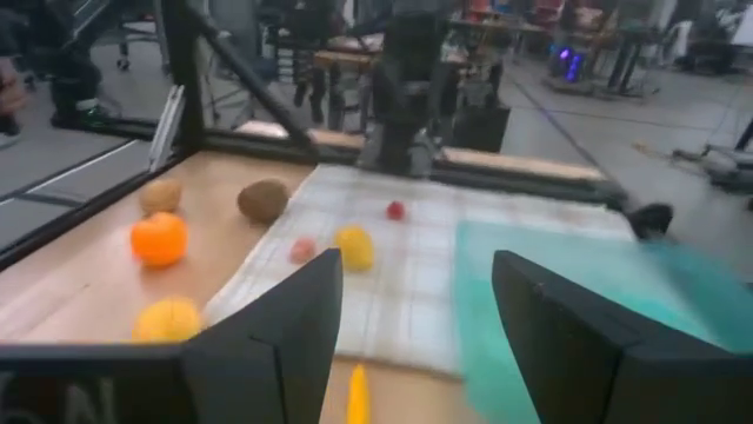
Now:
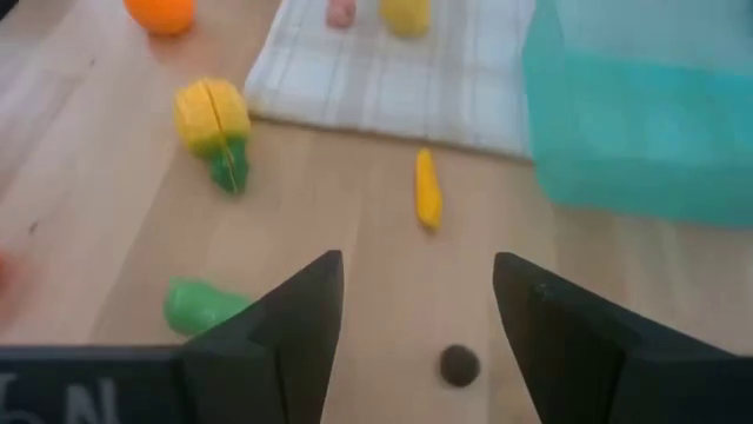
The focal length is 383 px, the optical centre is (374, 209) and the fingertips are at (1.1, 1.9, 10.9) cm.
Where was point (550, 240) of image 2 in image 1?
out of view
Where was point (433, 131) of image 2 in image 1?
[369, 348]
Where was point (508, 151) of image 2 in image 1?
[439, 368]
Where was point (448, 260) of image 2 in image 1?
out of view
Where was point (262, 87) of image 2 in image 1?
[226, 303]
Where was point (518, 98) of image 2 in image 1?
[449, 321]
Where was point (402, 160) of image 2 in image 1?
[339, 375]
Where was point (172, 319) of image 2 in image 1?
out of view
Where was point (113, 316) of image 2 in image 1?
out of view
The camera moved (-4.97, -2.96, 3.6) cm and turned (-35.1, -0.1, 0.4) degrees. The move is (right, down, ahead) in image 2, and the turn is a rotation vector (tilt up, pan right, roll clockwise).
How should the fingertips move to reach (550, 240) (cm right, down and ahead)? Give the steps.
Match in image 1: out of view, so can't triangulate
Depth by eye ≈ 27.5 cm
Right of the camera = (x − centre x) × depth ÷ focal length = (550 − 374) × 27.5 ÷ 383 = 12.6 cm
Down from the camera = (y − centre y) × depth ÷ focal length = (240 − 209) × 27.5 ÷ 383 = 2.2 cm
From the fingertips = (right, down, depth) − fingertips = (12.6, 2.2, 27.5) − (1.1, 1.9, 10.9) = (11.5, 0.3, 16.6) cm
If I closed now, would that point be between the fingertips? no
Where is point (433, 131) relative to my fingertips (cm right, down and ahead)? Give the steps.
Match in image 1: (369, 348)
Lens distortion: small
Corrected for the turn = (369, 348) rotated by (35.1, 0.1, -0.4) degrees = (370, 105)
Parallax in x = 370 − 433 = -63 px
Pixels from centre = 370 − 374 = -4 px
Depth = (focal length × move right − pixels from centre × move ahead) ÷ parallax = (383 × (-4.97) − (-4) × 3.6) ÷ (-63) = (-1903.51 − (-14.4)) ÷ (-63) = -1889.11 ÷ (-63) = 30.0 cm
Right of the camera = (x − centre x) × depth ÷ focal length = (433 − 374) × 30.0 ÷ 383 = 4.6 cm
Down from the camera = (y − centre y) × depth ÷ focal length = (131 − 209) × 30.0 ÷ 383 = -6.1 cm
From the fingertips = (right, down, depth) − fingertips = (4.6, -6.1, 30.0) − (1.1, 1.9, 10.9) = (3.5, -8.0, 19.1) cm
If I closed now, would that point be between the fingertips? no
